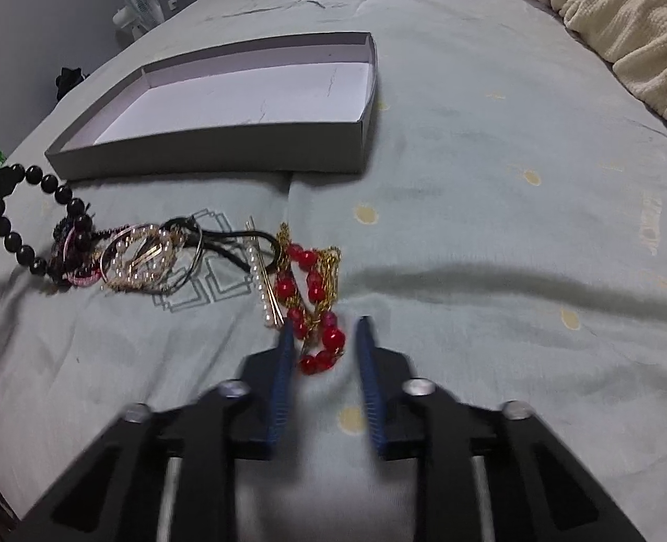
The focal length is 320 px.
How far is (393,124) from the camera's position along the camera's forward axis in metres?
0.210

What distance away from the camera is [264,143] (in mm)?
176

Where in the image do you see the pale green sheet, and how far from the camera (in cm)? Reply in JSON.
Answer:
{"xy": [510, 221], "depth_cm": 15.6}

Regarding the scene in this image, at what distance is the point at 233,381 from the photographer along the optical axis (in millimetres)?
82

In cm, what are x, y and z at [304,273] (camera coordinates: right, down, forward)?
(-1.4, 0.1, 15.3)

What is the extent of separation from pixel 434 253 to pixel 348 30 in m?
0.373

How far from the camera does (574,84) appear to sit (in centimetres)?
25.1

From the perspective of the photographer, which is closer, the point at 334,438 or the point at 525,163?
the point at 334,438

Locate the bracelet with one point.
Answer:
(39, 221)

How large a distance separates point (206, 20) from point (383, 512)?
847 millimetres

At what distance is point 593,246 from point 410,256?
0.115 meters

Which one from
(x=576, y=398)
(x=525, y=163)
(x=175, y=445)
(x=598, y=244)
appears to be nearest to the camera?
(x=175, y=445)

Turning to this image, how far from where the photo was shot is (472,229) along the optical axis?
0.513 feet

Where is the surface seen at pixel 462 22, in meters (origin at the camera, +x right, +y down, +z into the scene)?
(0.201, -0.369, 0.348)

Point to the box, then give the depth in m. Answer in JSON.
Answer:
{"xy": [217, 151], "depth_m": 0.183}

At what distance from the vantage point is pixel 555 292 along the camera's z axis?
0.131 metres

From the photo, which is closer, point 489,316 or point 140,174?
point 489,316

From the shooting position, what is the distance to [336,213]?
171 millimetres

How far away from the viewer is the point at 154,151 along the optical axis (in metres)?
0.185

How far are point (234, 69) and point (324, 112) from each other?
0.164m

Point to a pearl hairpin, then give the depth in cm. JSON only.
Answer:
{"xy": [264, 284], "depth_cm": 15.2}
